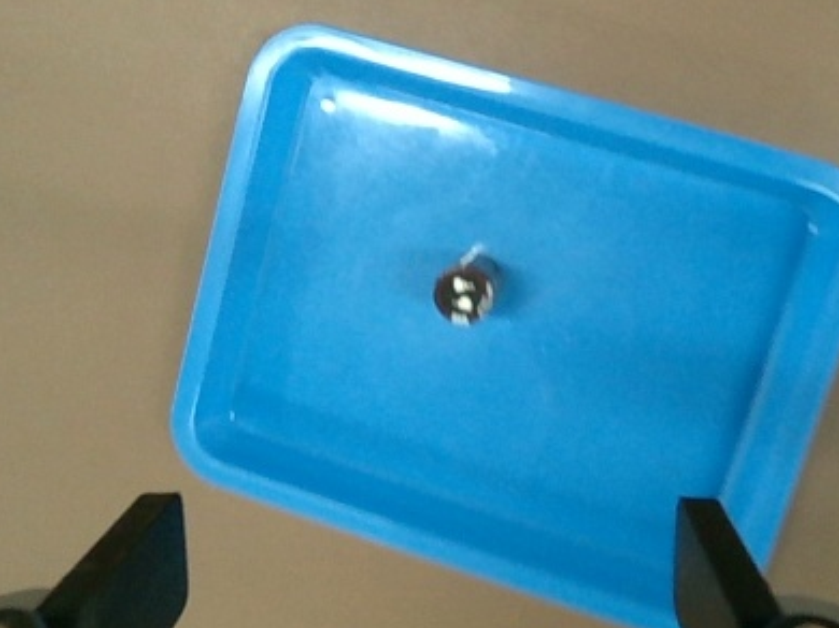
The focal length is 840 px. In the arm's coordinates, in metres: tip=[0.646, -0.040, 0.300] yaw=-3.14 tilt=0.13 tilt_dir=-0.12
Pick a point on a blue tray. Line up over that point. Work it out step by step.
Blue tray: pixel (650, 364)
Spot straight below the gripper: (534, 300)
Offset right in the picture ≈ 0.064 m
Offset up in the picture ≈ -0.036 m
Picture right, in the arm's axes = (cos(yaw), sin(yaw)) = (cos(-3.14), sin(-3.14)) = (-1.000, -0.002)
Picture up, in the arm's axes = (-sin(yaw), cos(yaw)) = (0.002, -1.000)
Move = offset right * picture right + offset up * picture up = 0.064 * (-1.000, -0.002) + (-0.036) * (0.002, -1.000) = (-0.064, 0.036) m
Goal = tip + move = (0.646, -0.040) + (-0.064, 0.036) = (0.582, -0.004) m
Distance to move = sqrt((-0.064)^2 + 0.036^2) = 0.073 m
Lined up before moving (within 0.02 m)? 0.073 >= 0.02, so no
